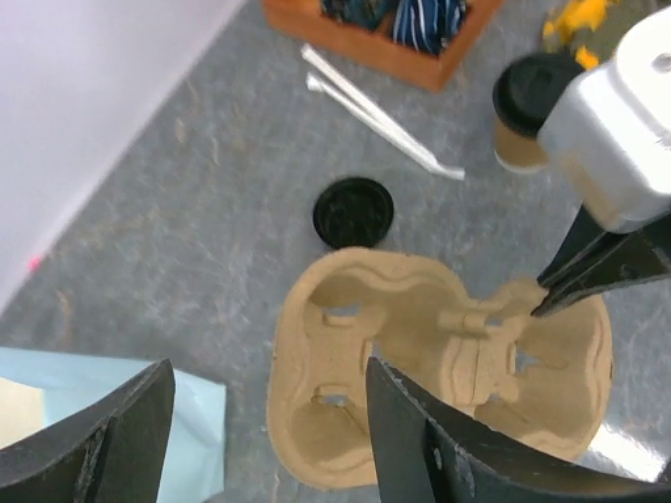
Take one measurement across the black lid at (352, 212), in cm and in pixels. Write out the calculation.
True span ≈ 8.7 cm
Opposite edges: (313, 212), (392, 212)
Span in the image = 392 − 313 = 79 px
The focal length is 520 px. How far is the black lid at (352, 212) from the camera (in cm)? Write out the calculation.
Depth = focal length × true span ÷ span in the image = 520 × 8.7 ÷ 79 = 57.3 cm
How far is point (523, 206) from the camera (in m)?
0.549
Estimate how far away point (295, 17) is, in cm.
65.3
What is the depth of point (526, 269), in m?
0.530
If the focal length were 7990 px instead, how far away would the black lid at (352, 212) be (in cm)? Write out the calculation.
Depth = focal length × true span ÷ span in the image = 7990 × 8.7 ÷ 79 = 879.9 cm
